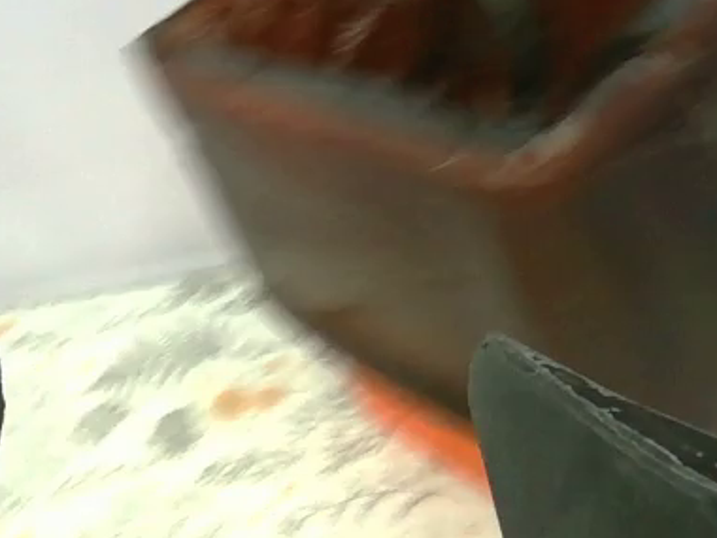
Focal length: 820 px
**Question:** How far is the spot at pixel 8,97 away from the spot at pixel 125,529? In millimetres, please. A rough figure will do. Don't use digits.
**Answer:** Four hundred thirty-three millimetres.

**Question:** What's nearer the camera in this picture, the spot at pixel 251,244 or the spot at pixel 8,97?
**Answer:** The spot at pixel 251,244.

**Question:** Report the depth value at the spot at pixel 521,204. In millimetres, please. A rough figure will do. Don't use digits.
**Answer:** Three hundred twenty-two millimetres.

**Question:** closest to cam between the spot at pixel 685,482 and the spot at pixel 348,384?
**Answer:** The spot at pixel 685,482.

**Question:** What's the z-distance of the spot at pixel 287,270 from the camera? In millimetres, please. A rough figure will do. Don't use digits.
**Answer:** Four hundred ninety-three millimetres.

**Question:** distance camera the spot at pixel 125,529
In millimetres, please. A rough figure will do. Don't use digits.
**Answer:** Six hundred ninety-four millimetres.

